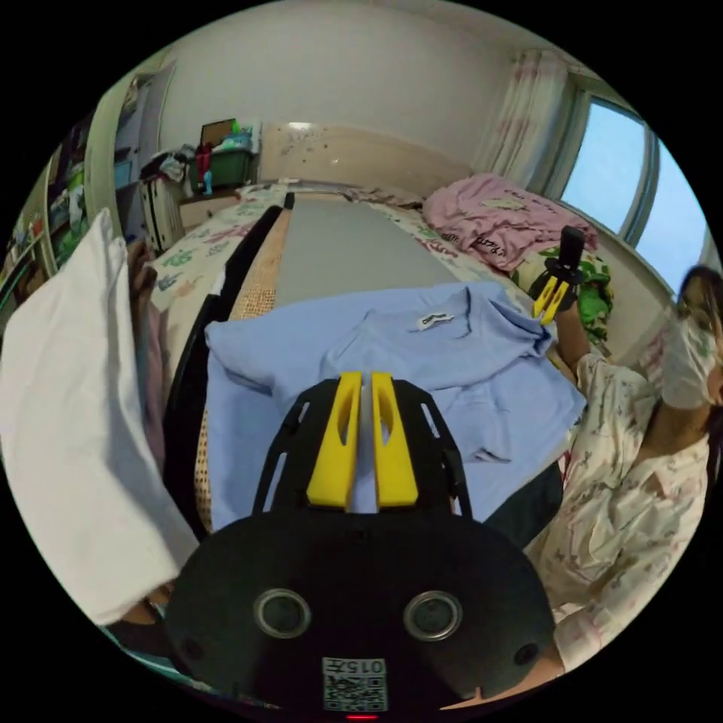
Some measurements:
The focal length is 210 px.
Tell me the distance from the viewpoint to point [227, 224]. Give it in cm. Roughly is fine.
~53cm
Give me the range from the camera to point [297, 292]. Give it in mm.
~307mm
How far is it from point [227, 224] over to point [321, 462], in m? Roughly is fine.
~0.83m
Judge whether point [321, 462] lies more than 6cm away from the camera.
Yep
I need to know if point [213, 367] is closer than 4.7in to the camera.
Nope
